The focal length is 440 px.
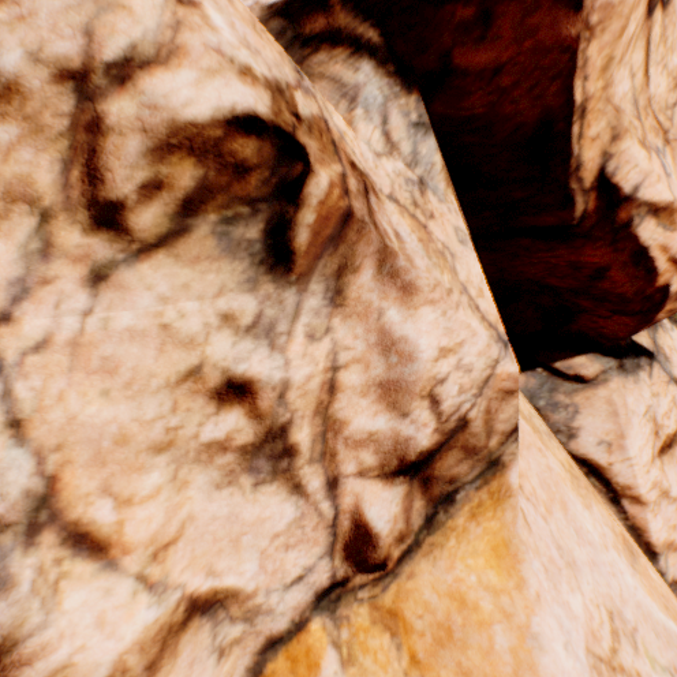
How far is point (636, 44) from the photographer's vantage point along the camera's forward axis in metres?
6.34

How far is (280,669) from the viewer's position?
5.10 metres

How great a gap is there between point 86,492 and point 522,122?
6.67 meters

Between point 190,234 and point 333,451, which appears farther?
point 333,451

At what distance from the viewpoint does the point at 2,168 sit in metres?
3.26

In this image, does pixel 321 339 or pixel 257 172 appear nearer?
pixel 257 172

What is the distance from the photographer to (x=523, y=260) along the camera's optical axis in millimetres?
7980

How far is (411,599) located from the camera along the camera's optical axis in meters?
5.46

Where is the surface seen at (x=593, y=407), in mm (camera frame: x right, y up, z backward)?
(5478, -1466, -9378)

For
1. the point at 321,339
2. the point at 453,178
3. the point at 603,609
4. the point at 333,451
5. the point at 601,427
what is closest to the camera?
the point at 321,339

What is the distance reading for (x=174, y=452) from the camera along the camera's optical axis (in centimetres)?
432

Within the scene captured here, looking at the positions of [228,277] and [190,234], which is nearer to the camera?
[190,234]

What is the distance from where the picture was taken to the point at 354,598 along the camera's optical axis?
5408 millimetres

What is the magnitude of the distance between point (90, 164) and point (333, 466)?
3.74 m

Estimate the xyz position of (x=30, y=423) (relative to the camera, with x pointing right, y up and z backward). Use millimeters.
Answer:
(-2537, -696, -3656)

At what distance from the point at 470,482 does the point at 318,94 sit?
5.07 meters

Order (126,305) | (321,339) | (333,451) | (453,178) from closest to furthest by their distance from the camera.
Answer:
(126,305) < (321,339) < (333,451) < (453,178)

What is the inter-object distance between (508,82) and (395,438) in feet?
15.7

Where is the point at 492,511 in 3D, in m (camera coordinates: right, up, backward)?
(2.02, -2.26, -5.78)

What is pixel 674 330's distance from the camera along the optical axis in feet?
35.1

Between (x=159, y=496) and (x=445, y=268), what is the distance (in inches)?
159

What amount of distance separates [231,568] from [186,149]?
4.22 metres

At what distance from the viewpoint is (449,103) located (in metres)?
5.98
